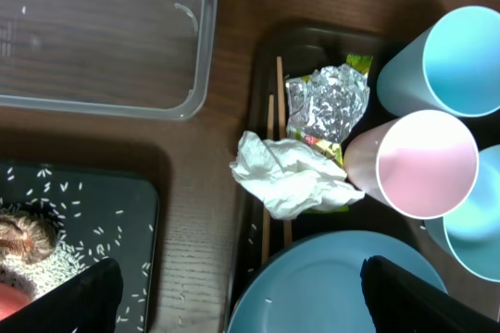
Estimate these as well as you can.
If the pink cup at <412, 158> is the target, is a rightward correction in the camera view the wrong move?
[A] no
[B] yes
A
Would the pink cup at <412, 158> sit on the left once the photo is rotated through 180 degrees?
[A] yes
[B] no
A
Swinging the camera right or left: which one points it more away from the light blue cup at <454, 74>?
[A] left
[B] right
A
